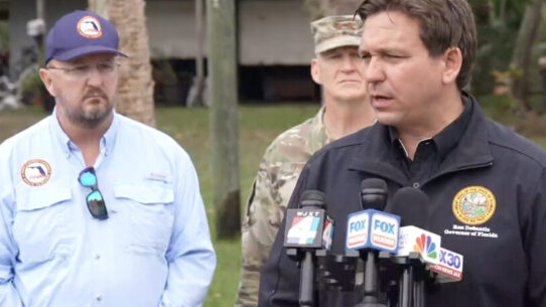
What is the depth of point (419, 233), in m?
3.174
